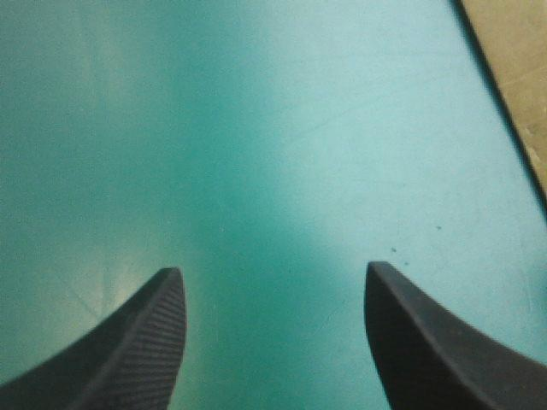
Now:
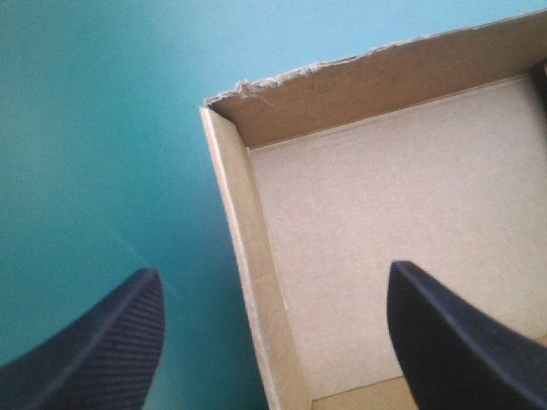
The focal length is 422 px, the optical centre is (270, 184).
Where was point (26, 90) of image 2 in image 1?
out of view
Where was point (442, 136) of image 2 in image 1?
out of view
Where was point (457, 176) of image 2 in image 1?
out of view
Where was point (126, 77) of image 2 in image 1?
out of view
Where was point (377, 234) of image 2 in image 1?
out of view
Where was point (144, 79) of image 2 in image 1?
out of view
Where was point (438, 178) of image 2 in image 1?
out of view
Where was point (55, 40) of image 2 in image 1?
out of view
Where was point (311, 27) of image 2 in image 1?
out of view
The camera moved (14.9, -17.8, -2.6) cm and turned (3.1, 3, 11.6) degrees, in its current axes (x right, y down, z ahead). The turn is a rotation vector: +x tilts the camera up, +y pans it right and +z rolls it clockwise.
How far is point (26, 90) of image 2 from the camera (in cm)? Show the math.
Same point in image 1: out of view, so can't triangulate
Estimated depth ≈ 32.3 cm
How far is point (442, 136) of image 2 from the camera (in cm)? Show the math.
Same point in image 1: out of view, so can't triangulate
Estimated depth ≈ 29.5 cm
